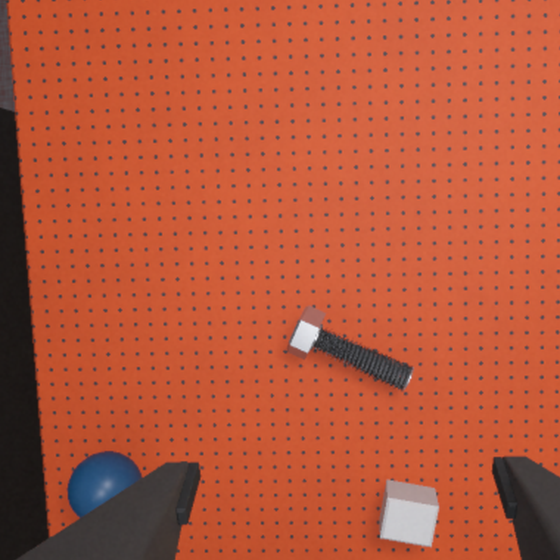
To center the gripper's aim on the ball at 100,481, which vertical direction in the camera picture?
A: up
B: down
B: down
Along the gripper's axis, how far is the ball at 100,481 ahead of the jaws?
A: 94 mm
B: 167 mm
B: 167 mm
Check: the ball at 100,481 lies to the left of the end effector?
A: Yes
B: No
A: Yes
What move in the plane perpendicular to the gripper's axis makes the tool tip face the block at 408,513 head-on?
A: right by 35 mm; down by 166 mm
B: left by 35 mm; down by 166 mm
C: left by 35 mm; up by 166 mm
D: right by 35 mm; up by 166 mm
A: right by 35 mm; down by 166 mm
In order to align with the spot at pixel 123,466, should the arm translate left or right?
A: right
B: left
B: left
